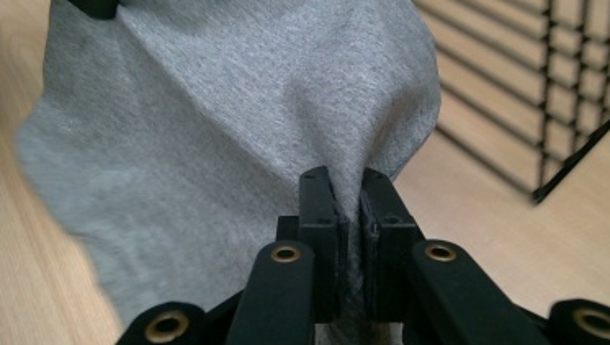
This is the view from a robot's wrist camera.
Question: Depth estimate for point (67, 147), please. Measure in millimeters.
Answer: 214mm

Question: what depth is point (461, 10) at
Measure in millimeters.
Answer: 304mm

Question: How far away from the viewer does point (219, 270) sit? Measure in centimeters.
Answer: 17.6cm

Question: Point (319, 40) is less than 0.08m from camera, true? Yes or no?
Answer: no

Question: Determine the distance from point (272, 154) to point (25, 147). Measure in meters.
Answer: 0.187m

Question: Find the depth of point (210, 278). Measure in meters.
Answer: 0.177m

